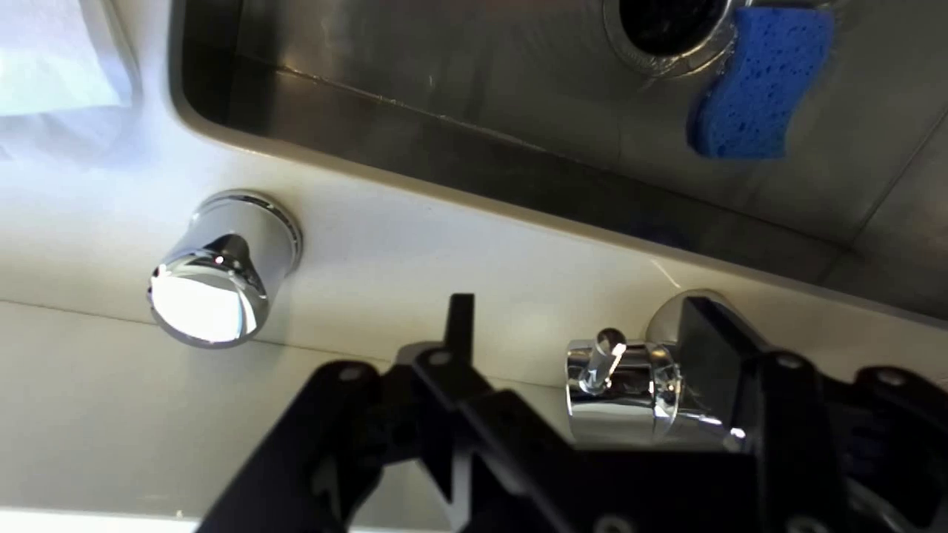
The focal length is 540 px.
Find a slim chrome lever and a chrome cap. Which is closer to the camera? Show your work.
Slim chrome lever: pixel (608, 360), depth ~ 22.7 cm
Chrome cap: pixel (221, 269), depth ~ 19.1 cm
Depths: 19.1 < 22.7
Answer: chrome cap
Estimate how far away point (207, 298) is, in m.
0.19
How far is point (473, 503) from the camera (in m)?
0.10
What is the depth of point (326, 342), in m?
0.28
